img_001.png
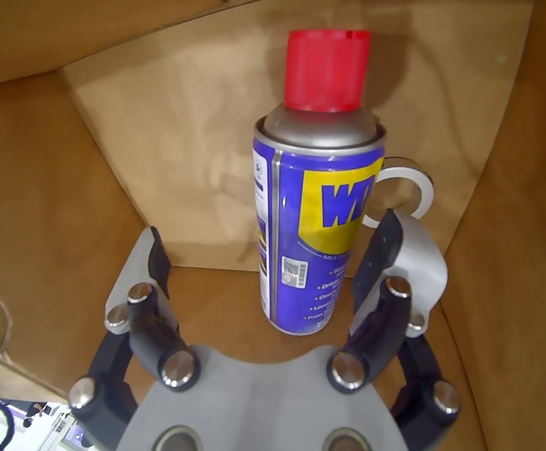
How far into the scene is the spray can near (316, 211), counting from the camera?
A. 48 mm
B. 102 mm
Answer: B. 102 mm
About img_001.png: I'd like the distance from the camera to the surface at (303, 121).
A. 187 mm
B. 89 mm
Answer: B. 89 mm
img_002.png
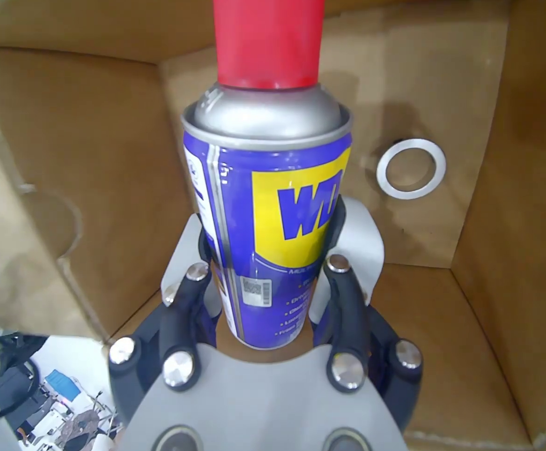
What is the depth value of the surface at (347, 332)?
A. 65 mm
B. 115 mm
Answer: A. 65 mm
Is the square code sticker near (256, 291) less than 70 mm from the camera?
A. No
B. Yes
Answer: A. No
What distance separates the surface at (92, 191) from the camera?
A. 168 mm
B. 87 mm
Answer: A. 168 mm
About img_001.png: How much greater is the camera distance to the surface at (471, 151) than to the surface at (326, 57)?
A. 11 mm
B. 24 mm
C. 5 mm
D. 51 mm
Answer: D. 51 mm
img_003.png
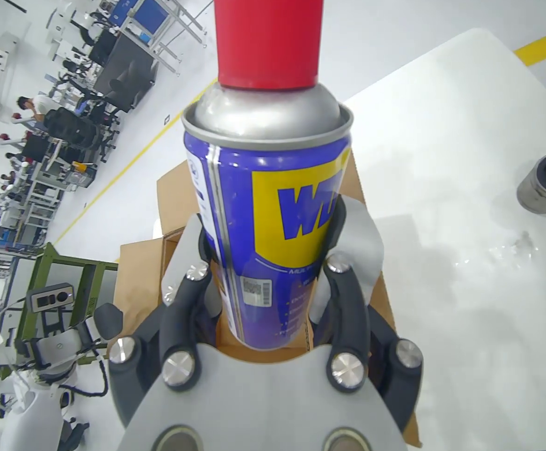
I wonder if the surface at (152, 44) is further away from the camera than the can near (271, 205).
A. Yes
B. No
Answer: A. Yes
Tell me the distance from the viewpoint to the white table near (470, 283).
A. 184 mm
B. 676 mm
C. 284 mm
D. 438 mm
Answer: C. 284 mm
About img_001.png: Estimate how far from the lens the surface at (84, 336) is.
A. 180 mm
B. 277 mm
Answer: A. 180 mm
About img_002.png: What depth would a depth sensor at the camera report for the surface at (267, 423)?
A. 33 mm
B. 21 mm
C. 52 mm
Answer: C. 52 mm
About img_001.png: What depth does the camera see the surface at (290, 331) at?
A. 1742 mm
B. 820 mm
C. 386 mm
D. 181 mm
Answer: D. 181 mm
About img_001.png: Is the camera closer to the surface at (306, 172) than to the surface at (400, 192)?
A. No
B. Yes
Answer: B. Yes
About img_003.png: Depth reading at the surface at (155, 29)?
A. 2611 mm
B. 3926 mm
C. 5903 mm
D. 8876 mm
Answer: A. 2611 mm
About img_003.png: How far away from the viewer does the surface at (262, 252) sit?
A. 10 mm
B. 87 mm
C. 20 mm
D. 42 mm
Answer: B. 87 mm
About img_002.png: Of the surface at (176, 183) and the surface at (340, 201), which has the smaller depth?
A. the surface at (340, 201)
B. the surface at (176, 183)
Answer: A. the surface at (340, 201)
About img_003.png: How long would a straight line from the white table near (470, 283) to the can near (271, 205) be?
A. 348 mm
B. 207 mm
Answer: A. 348 mm
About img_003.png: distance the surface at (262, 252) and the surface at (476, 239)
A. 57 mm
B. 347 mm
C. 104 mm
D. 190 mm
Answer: B. 347 mm
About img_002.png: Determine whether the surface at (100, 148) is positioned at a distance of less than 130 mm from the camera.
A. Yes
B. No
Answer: B. No
